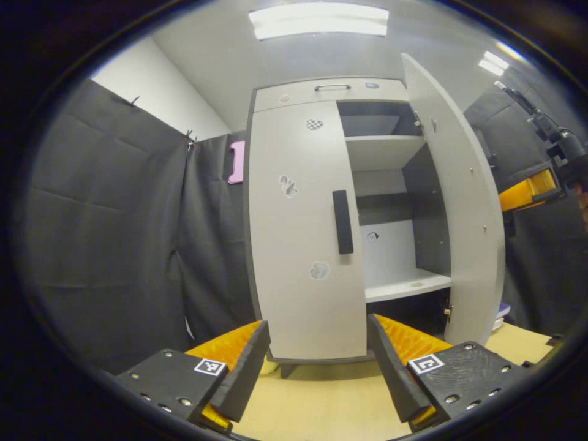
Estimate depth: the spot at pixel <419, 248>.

~0.600 m.

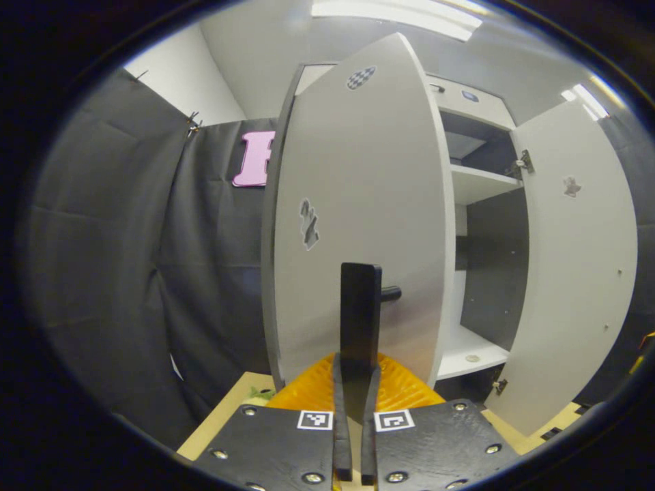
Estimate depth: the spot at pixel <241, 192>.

~0.761 m.

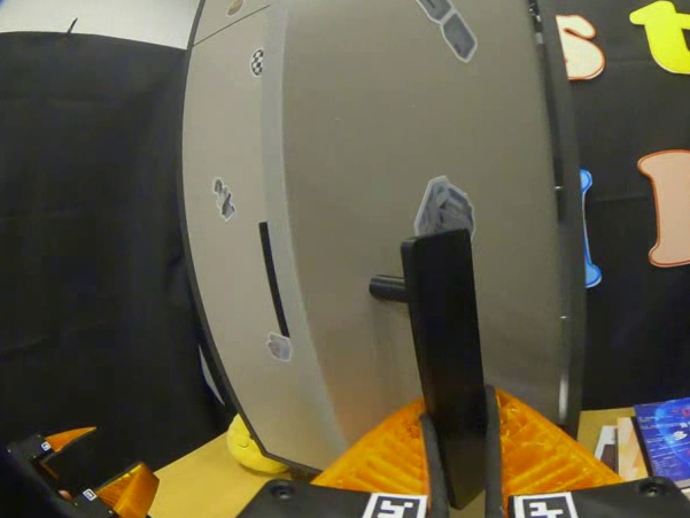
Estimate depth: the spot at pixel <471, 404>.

~0.129 m.

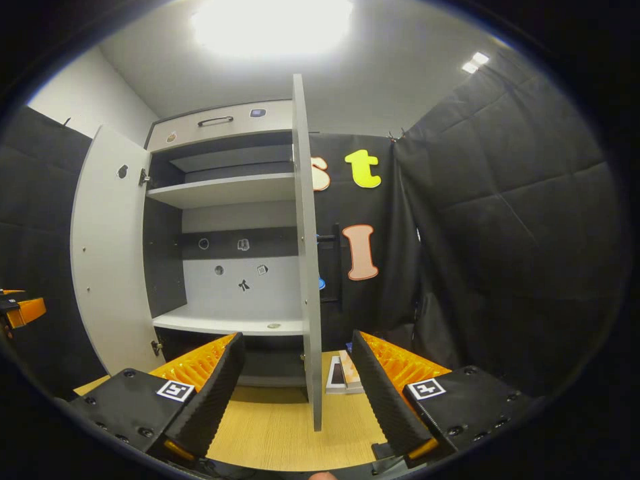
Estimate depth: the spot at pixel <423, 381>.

~0.065 m.

